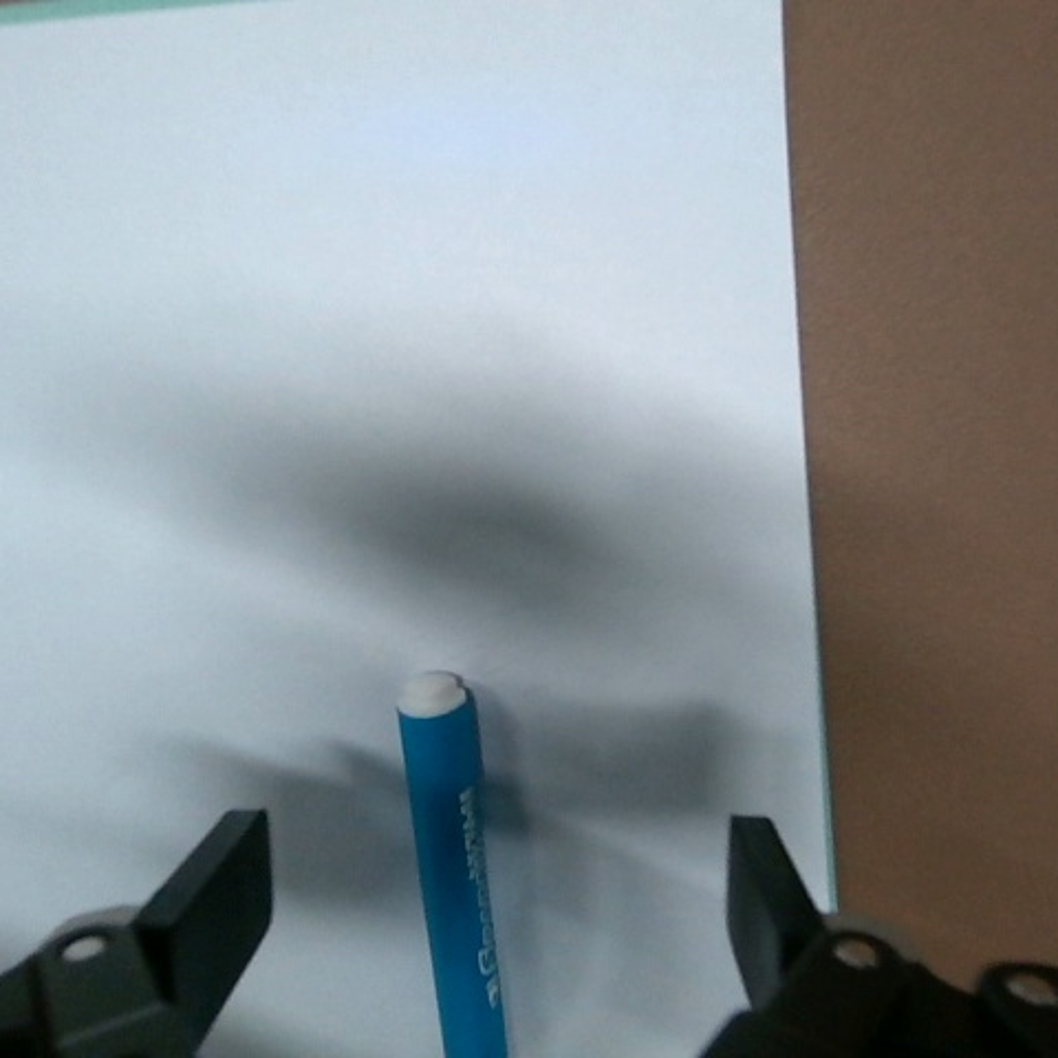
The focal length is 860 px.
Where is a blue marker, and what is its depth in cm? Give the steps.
Location: (437, 706)
Edge pixels: (420, 870), (485, 862)
Size in the image = sqrt((485 - 420)**2 + (870 - 862)**2) = 65 px
True size ~ 1.5 cm
Distance from the camera = focal length * true size / size in the image = 860 * 1.5 / 65 = 19.8 cm
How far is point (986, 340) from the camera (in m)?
0.186
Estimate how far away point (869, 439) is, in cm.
18.9
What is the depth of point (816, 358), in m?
0.186
